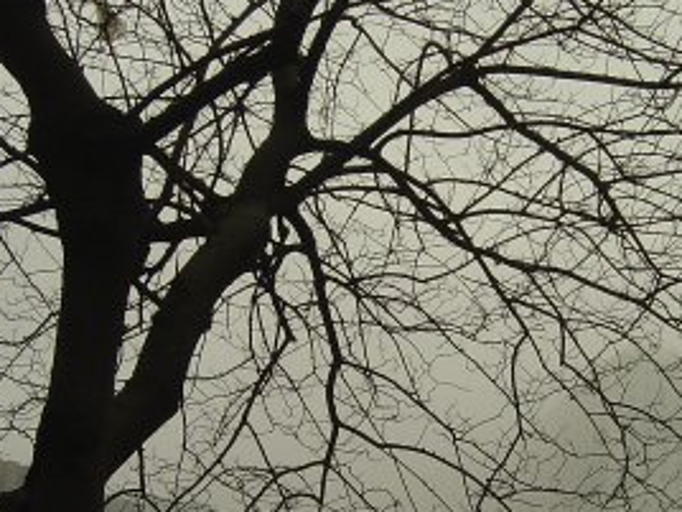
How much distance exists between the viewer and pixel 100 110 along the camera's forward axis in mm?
4034

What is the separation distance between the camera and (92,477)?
3.69 m

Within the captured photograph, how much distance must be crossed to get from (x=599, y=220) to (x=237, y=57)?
52.7 inches

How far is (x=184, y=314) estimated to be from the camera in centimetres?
413

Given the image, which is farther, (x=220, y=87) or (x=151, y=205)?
(x=151, y=205)

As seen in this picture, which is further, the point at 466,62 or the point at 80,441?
the point at 466,62

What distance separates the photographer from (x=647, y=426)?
537 cm

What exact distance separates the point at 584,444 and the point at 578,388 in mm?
841

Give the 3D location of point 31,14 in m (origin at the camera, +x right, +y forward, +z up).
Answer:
(-0.78, 4.02, 0.61)

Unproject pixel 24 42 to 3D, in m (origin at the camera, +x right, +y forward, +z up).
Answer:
(-0.80, 4.00, 0.54)

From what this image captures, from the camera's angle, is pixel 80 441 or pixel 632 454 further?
pixel 632 454

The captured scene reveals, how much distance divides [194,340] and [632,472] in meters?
1.79

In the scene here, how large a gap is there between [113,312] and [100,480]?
437 millimetres

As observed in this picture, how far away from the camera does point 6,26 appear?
157 inches

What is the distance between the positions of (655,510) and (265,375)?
1.52 m

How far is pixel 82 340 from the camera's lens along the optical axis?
381 centimetres

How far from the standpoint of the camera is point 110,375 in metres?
3.82

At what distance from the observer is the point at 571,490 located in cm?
516

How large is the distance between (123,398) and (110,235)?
418mm

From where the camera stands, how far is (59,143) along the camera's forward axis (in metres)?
4.01

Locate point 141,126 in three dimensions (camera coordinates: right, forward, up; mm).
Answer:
(-497, 3923, 323)
